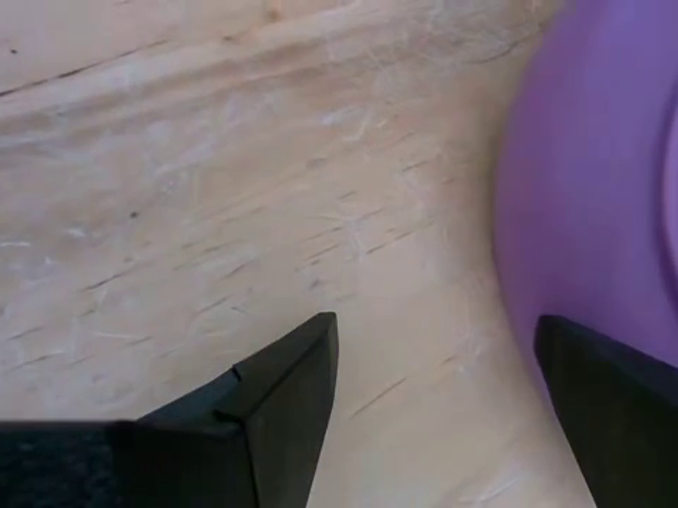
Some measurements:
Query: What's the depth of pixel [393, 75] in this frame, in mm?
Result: around 137 mm
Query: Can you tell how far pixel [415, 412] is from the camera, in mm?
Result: around 113 mm
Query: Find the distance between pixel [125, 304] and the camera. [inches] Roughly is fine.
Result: around 4 in
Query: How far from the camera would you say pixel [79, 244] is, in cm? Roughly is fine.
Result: around 10 cm
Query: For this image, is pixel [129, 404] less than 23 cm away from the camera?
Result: yep
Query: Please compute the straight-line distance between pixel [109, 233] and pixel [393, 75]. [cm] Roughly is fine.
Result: around 9 cm
